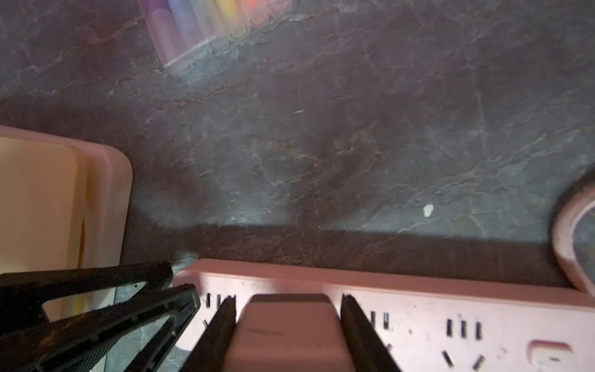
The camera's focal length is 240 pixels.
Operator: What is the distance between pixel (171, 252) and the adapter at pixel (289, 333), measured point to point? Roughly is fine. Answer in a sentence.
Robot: Taking depth into account, pixel (171, 252) and the adapter at pixel (289, 333) are 5 inches apart.
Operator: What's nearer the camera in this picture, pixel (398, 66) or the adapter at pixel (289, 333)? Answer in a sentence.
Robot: In the comparison between pixel (398, 66) and the adapter at pixel (289, 333), the closer to the camera is the adapter at pixel (289, 333).
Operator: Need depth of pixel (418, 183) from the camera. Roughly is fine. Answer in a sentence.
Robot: In this image, the depth of pixel (418, 183) is roughly 6 inches.
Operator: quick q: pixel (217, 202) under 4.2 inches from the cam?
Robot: No
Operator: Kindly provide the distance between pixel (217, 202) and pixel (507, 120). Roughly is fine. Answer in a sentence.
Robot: Going straight from pixel (217, 202) to pixel (507, 120) covers 7 inches.
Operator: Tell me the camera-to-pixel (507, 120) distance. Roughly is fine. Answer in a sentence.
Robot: In this image, the depth of pixel (507, 120) is roughly 6 inches.
